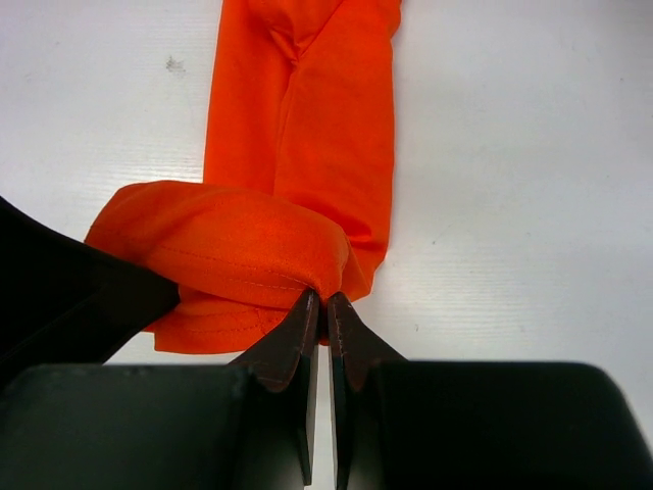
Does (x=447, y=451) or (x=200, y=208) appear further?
(x=200, y=208)

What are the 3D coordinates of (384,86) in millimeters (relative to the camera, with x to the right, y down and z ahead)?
(49, -125, 320)

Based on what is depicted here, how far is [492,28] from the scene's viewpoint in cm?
34.6

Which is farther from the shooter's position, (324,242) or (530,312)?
(530,312)

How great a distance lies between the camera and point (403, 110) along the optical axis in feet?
1.10

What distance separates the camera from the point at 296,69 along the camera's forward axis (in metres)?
0.32

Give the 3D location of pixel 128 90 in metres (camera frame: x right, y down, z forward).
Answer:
(-0.171, -0.134, 0.350)

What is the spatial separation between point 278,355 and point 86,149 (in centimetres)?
33.9

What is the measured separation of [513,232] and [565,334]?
0.280 ft

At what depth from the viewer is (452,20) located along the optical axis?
0.35 meters

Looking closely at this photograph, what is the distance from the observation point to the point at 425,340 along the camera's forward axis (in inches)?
11.97

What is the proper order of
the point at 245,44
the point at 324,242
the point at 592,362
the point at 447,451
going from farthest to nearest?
the point at 245,44
the point at 592,362
the point at 324,242
the point at 447,451

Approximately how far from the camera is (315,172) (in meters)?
0.31

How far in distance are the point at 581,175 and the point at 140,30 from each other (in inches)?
15.73

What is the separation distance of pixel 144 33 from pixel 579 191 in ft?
1.30

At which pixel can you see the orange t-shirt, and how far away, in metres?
[306, 133], 0.312 metres

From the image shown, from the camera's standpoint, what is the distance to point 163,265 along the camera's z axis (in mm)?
158

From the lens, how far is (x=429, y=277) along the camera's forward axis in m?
0.31
